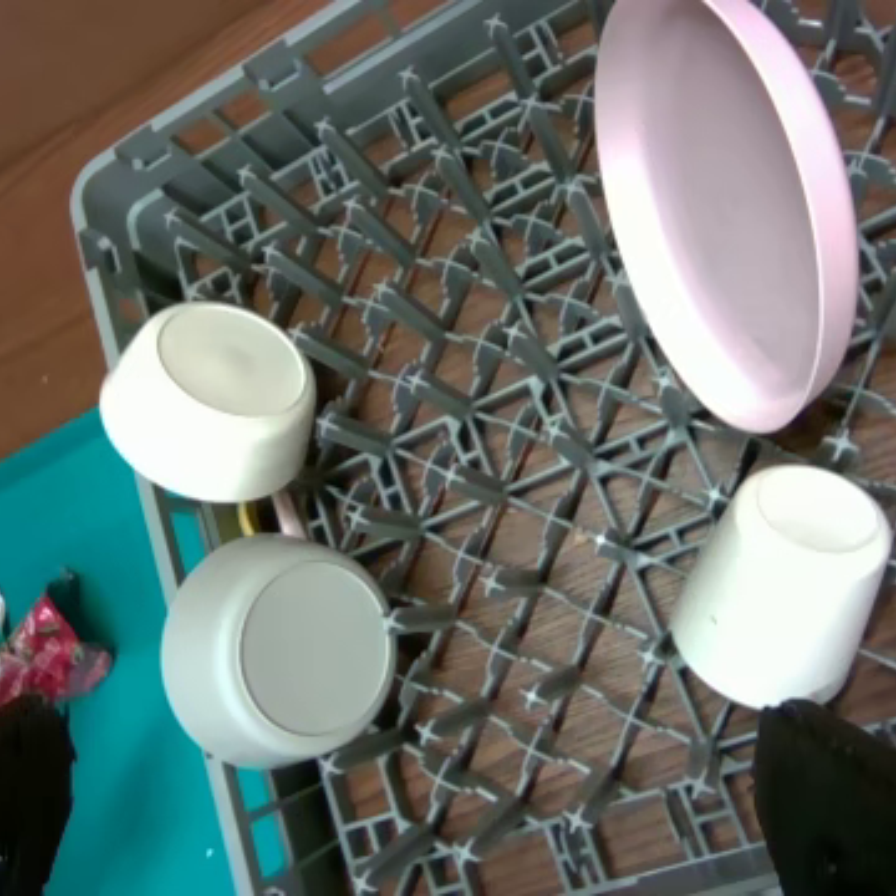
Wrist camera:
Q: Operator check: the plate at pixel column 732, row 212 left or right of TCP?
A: right
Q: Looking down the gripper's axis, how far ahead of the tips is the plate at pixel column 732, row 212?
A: approximately 27.8 cm
